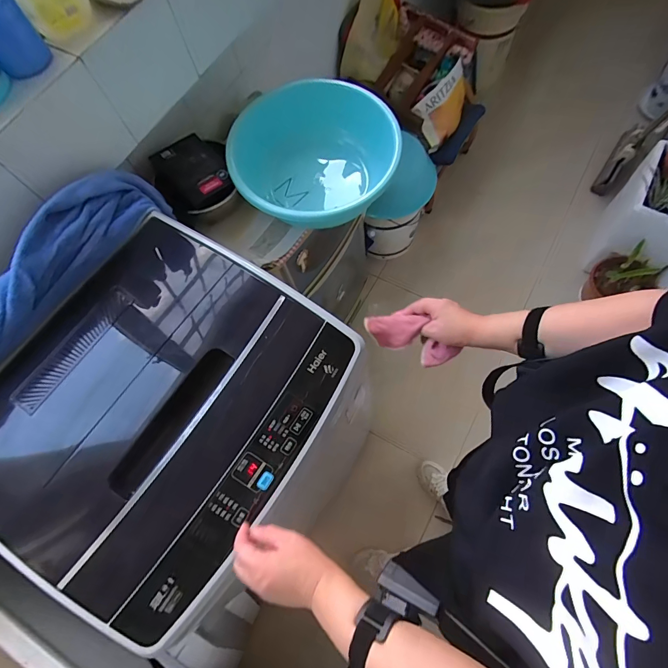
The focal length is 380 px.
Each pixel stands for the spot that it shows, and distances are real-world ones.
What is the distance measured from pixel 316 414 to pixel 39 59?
643mm

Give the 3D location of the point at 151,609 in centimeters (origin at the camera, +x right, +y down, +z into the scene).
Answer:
(-23.4, 35.5, 48.4)

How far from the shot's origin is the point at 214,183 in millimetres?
803

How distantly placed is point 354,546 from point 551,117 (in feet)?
5.99

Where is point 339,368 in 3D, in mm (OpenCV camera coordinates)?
(10, 55, 594)

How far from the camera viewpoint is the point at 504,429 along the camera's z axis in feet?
1.24

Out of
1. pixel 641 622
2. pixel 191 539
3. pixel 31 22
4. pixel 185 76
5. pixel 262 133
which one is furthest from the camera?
pixel 262 133

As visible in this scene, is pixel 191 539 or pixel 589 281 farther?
pixel 589 281

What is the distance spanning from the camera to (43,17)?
0.56 m

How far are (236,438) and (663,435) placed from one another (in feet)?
1.88

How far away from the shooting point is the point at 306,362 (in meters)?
0.59

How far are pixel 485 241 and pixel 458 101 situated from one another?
649mm

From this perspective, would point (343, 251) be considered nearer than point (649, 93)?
Yes

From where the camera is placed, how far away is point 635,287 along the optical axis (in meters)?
1.16

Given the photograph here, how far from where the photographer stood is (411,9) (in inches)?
41.61

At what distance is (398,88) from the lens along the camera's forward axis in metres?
1.17

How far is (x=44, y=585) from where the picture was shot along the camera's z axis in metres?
0.49

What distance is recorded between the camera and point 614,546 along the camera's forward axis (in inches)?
8.16

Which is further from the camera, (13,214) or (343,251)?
(343,251)

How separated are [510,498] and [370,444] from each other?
123.7cm

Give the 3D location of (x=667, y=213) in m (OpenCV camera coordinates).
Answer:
(0.922, -0.333, 1.023)

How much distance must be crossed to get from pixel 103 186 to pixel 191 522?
540 millimetres

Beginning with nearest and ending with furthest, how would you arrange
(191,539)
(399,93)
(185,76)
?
(191,539) < (185,76) < (399,93)
